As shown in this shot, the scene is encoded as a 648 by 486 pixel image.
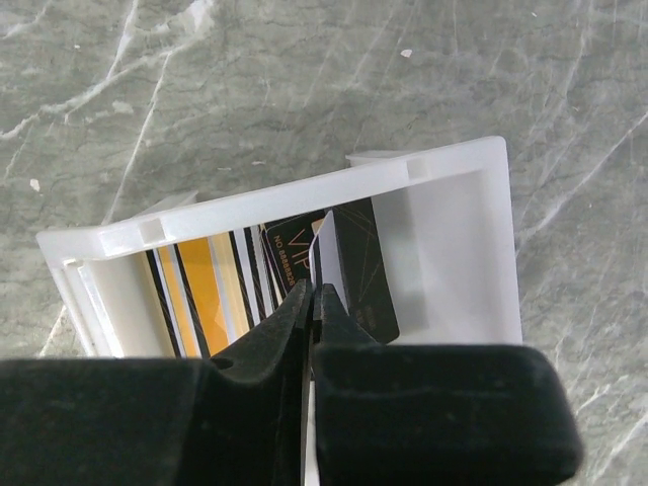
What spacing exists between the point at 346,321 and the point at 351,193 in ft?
0.163

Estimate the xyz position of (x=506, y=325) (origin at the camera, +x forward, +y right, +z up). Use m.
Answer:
(0.157, 0.069, -0.034)

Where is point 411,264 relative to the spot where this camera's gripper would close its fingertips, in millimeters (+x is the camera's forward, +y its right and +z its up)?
(76, 48, 3)

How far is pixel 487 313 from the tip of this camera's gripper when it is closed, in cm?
7.1

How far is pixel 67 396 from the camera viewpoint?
0.031 m

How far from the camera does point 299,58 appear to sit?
0.638 feet

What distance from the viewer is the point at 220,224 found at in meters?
0.129

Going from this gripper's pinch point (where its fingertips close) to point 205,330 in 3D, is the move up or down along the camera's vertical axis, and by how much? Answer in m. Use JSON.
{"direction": "down", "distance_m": 0.029}

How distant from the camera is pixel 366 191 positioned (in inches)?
5.34

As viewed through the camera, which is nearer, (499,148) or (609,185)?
(499,148)

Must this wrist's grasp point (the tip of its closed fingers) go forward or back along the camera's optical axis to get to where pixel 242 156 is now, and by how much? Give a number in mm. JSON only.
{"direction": "forward", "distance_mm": 50}

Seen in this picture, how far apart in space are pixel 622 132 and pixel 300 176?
0.652ft

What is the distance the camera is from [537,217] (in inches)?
9.48

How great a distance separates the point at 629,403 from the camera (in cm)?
29.1

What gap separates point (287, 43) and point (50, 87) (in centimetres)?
10.9

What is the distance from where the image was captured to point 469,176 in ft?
0.502

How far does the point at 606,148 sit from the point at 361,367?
27.4 centimetres

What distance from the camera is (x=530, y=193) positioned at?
23.6cm

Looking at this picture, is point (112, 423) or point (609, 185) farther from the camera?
point (609, 185)

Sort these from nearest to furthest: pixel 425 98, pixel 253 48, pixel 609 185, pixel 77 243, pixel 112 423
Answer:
pixel 112 423
pixel 77 243
pixel 253 48
pixel 425 98
pixel 609 185

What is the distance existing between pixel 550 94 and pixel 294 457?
23.4cm

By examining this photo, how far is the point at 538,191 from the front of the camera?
237mm

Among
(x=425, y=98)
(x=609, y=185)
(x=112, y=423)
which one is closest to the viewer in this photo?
(x=112, y=423)

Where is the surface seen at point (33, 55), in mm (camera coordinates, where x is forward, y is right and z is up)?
(173, -130, 81)

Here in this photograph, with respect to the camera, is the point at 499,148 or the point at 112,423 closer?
the point at 112,423

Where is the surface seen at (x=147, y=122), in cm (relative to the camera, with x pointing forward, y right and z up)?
(18.7, -8.7, 5.6)

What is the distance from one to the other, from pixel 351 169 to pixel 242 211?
3.9 cm
